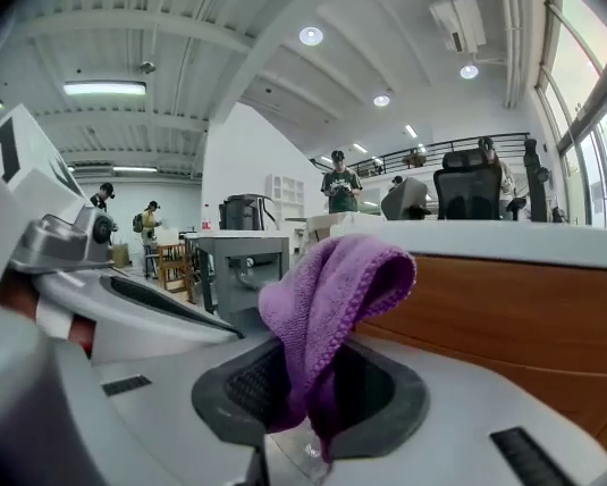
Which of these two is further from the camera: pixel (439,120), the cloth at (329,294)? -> Pixel (439,120).
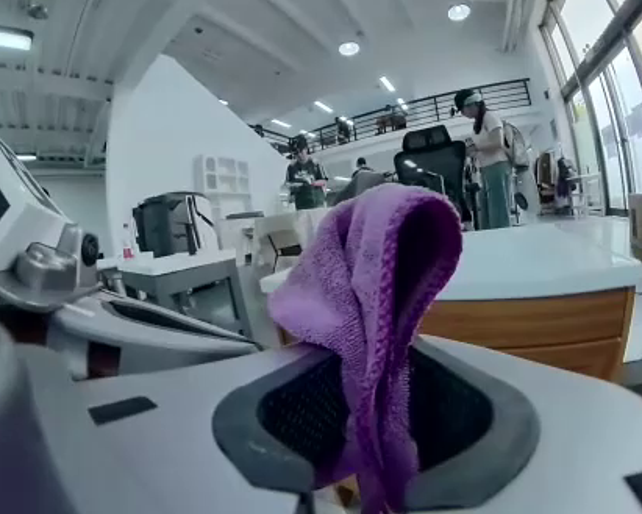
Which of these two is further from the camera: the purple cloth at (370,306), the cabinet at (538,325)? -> The cabinet.
